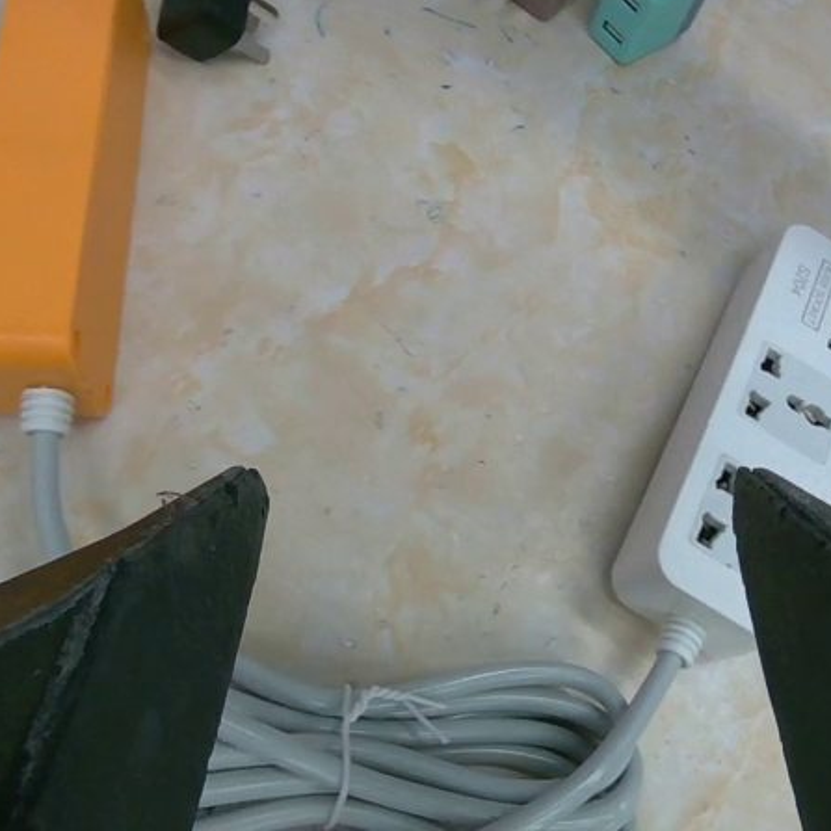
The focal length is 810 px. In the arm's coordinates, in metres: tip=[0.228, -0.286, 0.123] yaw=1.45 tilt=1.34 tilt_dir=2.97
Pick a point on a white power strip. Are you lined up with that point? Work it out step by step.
White power strip: at (770, 413)
Going straight down, the gripper lands at: (422, 604)
Gap right in the picture ≈ 0.108 m
Gap up in the picture ≈ 0.059 m
Picture right, in the arm's axes = (cos(yaw), sin(yaw)) = (cos(1.45), sin(1.45)) = (0.121, 0.993)
Picture up, in the arm's axes = (-sin(yaw), cos(yaw)) = (-0.993, 0.121)
Move = gap right × picture right + gap up × picture up = 0.108 × (0.121, 0.993) + 0.059 × (-0.993, 0.121) = (-0.046, 0.114) m
New position = tip + move = (0.228, -0.286) + (-0.046, 0.114) = (0.182, -0.172) m
Distance to move = √((-0.046)² + 0.114²) = 0.123 m
Lined up (within 0.02 m)? 0.123 ≥ 0.02, so no
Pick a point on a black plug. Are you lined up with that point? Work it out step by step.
Black plug: at (207, 23)
Going straight down, the gripper lands at: (422, 604)
Gap right in the picture ≈ -0.089 m
Gap up in the picture ≈ 0.191 m
Picture right, in the arm's axes = (cos(yaw), sin(yaw)) = (cos(1.45), sin(1.45)) = (0.121, 0.993)
Picture up, in the arm's axes = (-sin(yaw), cos(yaw)) = (-0.993, 0.121)
Move = gap right × picture right + gap up × picture up = -0.089 × (0.121, 0.993) + 0.191 × (-0.993, 0.121) = (-0.200, -0.065) m
New position = tip + move = (0.228, -0.286) + (-0.200, -0.065) = (0.028, -0.351) m
Distance to move = √((-0.200)² + (-0.065)²) = 0.210 m
Lined up (within 0.02 m)? 0.210 ≥ 0.02, so no
